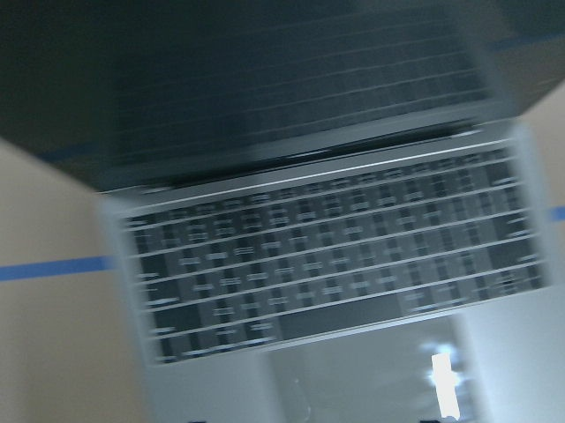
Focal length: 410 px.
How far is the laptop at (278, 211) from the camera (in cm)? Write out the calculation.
Real size ~ 30.5 cm
Edges: (102, 213), (545, 210)
Apparent size = sqrt((545 - 102)**2 + (213 - 210)**2) = 443 px
Distance = focal length * real size / apparent size = 410 * 30.5 / 443 = 28.2 cm
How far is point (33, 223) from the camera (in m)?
0.28
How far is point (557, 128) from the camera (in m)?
0.29
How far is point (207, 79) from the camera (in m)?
0.16
